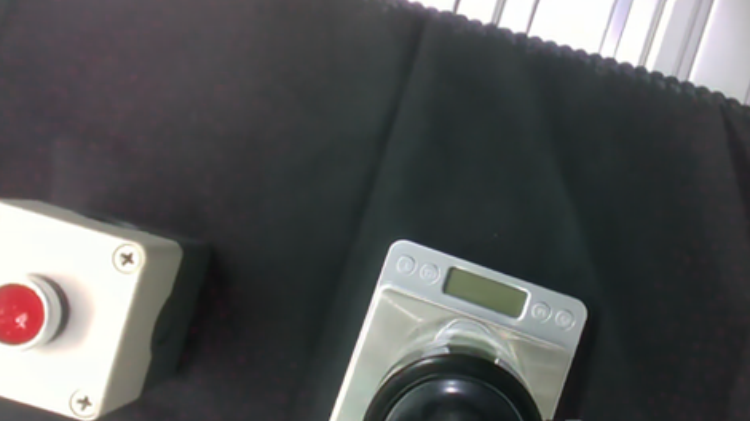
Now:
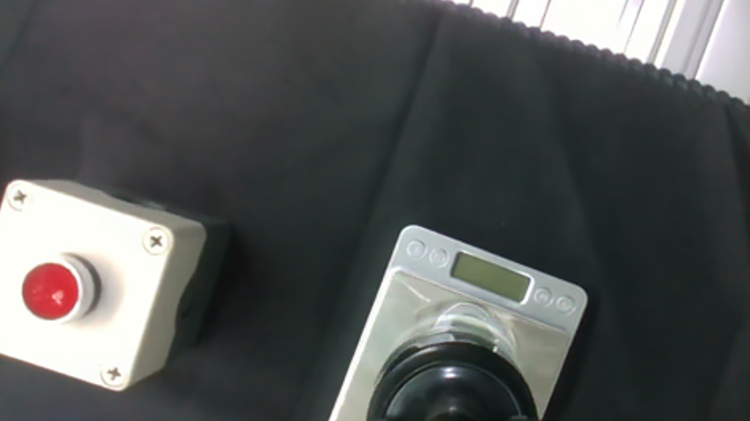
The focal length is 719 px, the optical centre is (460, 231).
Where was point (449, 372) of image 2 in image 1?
[447, 386]
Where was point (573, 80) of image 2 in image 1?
[563, 86]
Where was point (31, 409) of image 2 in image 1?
out of view
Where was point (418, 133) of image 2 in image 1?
[405, 144]
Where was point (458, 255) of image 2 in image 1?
[450, 271]
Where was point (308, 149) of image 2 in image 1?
[291, 164]
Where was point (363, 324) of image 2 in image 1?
[351, 347]
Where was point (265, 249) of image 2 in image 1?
[247, 271]
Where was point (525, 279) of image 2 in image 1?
[522, 294]
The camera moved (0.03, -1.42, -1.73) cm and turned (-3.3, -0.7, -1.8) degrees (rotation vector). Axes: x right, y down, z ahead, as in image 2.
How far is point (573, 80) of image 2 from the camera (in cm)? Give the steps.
In image 1: (563, 86)
Lens distortion: small
With the camera's turn undone = (563, 86) rotated by (3.3, 0.7, 1.8) degrees = (579, 46)
Shift in y = 46 - 80 = -34 px
Pixels from centre = 46 - 231 = -185 px
Depth = (focal length * move down - pixels from centre * move ahead) / shift = (719 * (-1.42) - (-185) * (-1.73)) / (-34) = (-1020.98 - 320.05) / (-34) = -1341.03 / (-34) = 39.4 cm
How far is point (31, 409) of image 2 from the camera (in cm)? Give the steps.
In image 1: out of view, so can't triangulate
Estimated depth ~ 39.5 cm
